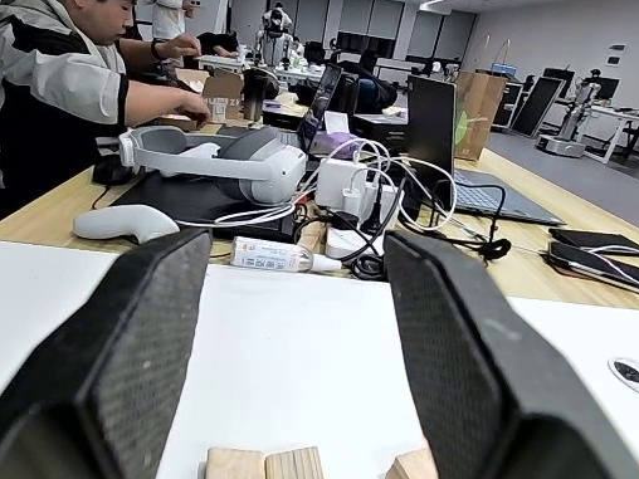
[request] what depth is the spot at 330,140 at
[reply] That's 0.989m.
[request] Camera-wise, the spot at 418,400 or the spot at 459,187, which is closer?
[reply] The spot at 418,400 is closer to the camera.
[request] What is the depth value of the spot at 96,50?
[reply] I'd estimate 0.814m.
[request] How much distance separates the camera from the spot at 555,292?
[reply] 0.558m, roughly.
